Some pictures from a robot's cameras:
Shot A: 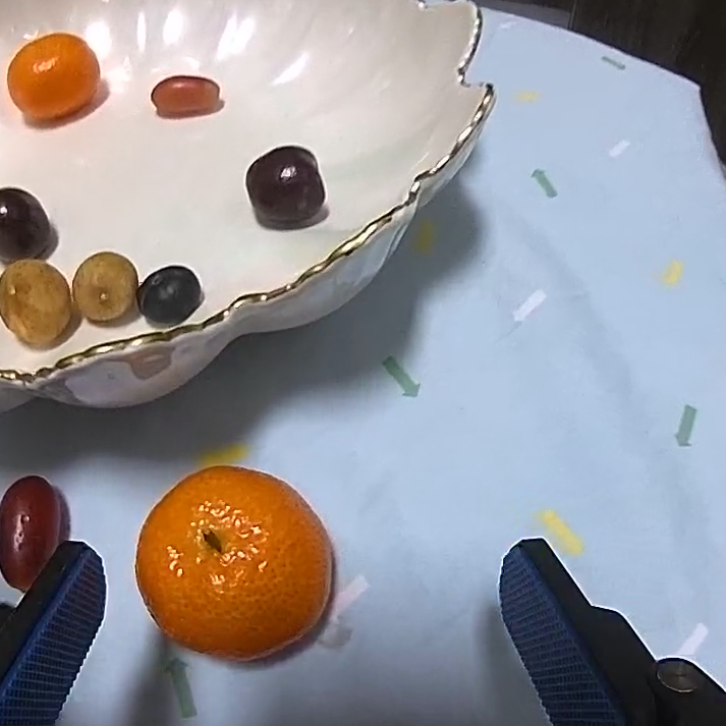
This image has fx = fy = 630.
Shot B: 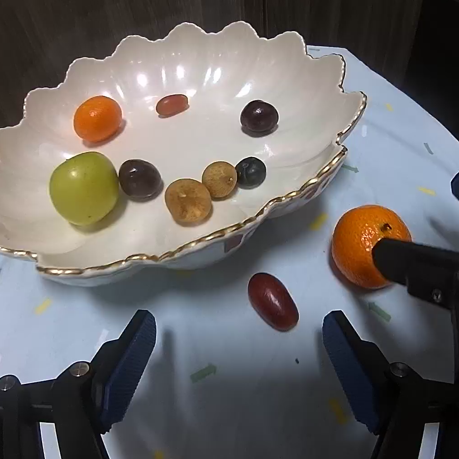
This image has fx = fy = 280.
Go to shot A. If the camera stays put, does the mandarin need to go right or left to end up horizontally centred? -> right
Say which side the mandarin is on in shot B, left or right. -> right
